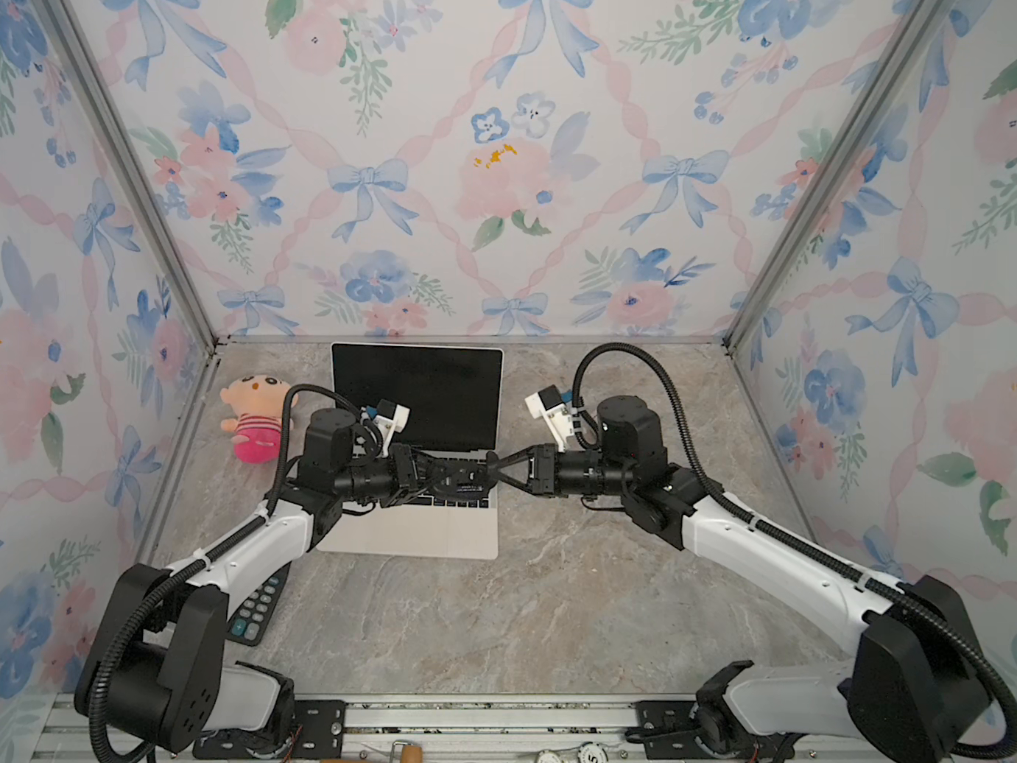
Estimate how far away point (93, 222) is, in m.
0.86
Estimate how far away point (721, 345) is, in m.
1.25
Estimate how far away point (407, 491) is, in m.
0.74
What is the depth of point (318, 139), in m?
0.93
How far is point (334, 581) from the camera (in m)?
0.89
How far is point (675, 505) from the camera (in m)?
0.58
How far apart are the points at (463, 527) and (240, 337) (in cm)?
68.4
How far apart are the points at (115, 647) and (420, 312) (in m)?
0.89
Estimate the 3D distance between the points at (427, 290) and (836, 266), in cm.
74.6
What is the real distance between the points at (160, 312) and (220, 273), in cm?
13.9
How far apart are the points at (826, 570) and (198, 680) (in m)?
0.54
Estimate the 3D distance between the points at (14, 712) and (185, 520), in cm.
33.3
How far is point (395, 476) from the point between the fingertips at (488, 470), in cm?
12.9
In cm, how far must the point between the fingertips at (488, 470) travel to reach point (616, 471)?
17.2
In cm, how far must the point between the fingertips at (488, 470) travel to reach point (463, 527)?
22.8
